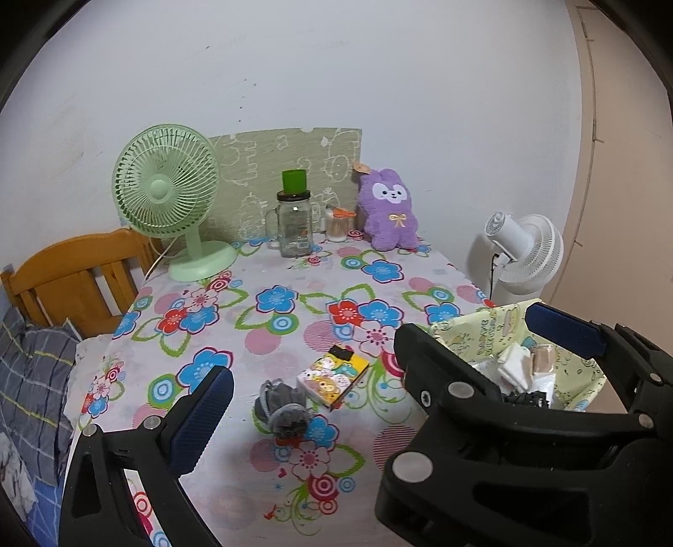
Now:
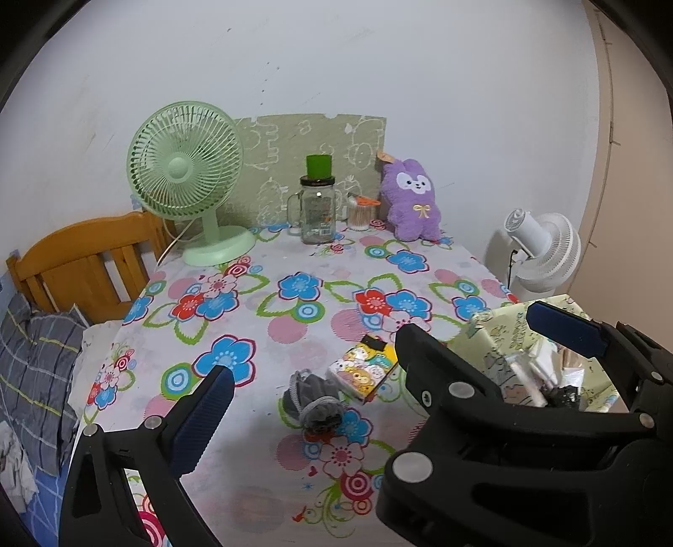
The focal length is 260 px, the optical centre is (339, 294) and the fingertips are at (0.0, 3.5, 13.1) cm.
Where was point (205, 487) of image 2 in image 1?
[187, 487]
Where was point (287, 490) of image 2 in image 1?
[259, 490]
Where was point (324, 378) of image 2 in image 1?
[293, 387]
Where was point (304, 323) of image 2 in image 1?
[278, 335]
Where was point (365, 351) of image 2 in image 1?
[332, 361]
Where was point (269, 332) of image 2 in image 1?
[246, 344]
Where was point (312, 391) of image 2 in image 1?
[280, 398]
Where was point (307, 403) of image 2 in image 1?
[274, 410]
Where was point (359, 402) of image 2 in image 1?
[326, 408]
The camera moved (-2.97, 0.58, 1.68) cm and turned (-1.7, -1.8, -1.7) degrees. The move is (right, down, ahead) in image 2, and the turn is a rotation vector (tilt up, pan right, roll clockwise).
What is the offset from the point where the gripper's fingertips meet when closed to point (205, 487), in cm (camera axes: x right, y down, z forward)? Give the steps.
In image 1: (187, 487)
Lens distortion: too large to triangulate
Depth ≈ 16.4 cm
Right of the camera ≈ -12.3 cm
Down from the camera ≈ 17.8 cm
Offset = (right, down, depth) - fingertips = (-12.3, 17.8, 16.4) - (0.0, 3.5, 13.1) = (-12.3, 14.3, 3.3) cm
Is that point where the fingertips would close? no
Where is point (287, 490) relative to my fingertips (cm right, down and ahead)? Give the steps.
In image 1: (259, 490)
Lens distortion: too large to triangulate
Depth ≈ 17.5 cm
Right of the camera ≈ -4.5 cm
Down from the camera ≈ 17.1 cm
Offset = (right, down, depth) - fingertips = (-4.5, 17.1, 17.5) - (0.0, 3.5, 13.1) = (-4.5, 13.6, 4.4) cm
Is that point where the fingertips would close? no
